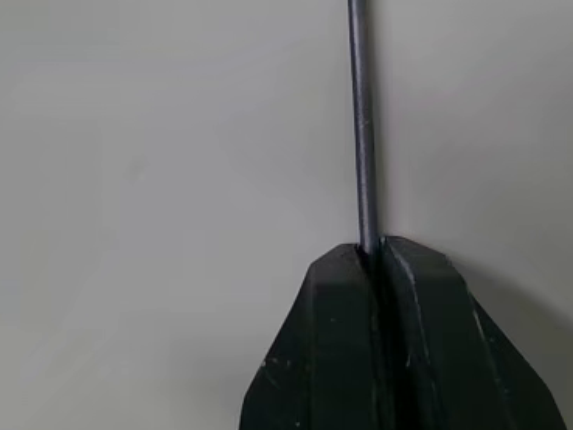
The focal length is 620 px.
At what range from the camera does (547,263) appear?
0.099 metres

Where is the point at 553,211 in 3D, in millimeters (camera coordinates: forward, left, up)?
(100, -45, 0)

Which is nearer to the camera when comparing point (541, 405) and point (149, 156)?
point (541, 405)

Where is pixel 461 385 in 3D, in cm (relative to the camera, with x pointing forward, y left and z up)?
(6.3, -1.8, -1.8)

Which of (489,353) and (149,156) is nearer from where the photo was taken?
(489,353)

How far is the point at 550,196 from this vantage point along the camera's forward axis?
0.100 meters

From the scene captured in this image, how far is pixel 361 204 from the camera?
105mm

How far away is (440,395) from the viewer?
62 millimetres

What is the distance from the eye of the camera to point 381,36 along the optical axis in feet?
0.356

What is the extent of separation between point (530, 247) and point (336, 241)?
0.033m

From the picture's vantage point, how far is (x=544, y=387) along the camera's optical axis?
0.219 ft

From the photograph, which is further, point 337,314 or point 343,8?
point 343,8

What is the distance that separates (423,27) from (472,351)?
0.207 ft

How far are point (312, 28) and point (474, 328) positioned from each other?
2.57 inches

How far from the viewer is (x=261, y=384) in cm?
6.8

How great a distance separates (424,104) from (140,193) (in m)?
0.056

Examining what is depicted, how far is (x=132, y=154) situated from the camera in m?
0.120

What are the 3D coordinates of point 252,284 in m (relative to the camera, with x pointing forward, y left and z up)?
(0.110, 0.006, -0.013)

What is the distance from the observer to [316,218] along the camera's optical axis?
10.8cm

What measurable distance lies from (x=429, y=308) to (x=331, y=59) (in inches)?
2.17
